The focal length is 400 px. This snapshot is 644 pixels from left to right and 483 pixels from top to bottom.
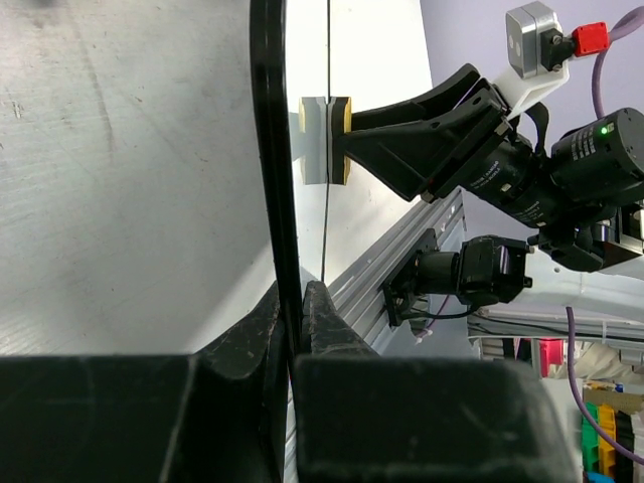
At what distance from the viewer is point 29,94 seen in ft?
0.62

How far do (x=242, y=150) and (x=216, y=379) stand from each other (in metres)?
0.28

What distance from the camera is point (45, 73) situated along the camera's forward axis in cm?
19.6

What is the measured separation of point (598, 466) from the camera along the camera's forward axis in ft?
7.24

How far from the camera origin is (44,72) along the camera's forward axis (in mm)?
195

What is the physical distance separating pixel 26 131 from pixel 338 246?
29.3 centimetres

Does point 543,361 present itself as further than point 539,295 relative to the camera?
Yes

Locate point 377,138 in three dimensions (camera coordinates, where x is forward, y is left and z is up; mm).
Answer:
(315, -51, 85)

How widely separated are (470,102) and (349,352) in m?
0.27

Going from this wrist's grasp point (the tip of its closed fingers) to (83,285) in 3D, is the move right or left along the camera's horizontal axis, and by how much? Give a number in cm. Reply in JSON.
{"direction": "left", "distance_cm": 11.8}

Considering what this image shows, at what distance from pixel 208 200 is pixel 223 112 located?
69 millimetres

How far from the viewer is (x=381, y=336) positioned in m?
0.51

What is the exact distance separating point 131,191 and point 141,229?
0.02 metres

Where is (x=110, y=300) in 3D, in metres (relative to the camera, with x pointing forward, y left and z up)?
(0.222, 0.115, -0.031)

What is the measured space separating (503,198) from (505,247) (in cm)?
17.6

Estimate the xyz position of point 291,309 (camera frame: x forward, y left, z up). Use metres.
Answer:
(0.107, 0.006, -0.017)

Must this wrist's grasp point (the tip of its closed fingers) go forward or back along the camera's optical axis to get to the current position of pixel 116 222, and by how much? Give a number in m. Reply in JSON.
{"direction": "forward", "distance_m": 0.075}

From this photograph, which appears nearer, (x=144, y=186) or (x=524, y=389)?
(x=524, y=389)

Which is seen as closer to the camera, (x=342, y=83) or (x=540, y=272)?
(x=342, y=83)

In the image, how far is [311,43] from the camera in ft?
1.27

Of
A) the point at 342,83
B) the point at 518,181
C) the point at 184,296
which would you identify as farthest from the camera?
the point at 342,83

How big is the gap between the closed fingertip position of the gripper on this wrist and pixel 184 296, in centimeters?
14.0

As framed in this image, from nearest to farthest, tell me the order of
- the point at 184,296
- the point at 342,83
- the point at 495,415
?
the point at 495,415
the point at 184,296
the point at 342,83

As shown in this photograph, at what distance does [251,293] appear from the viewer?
1.031 feet

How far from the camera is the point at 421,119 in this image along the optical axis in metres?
0.34

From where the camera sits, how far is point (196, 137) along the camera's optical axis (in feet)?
0.89

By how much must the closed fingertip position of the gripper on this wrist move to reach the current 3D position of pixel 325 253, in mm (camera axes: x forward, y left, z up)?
(253, -17, 9)
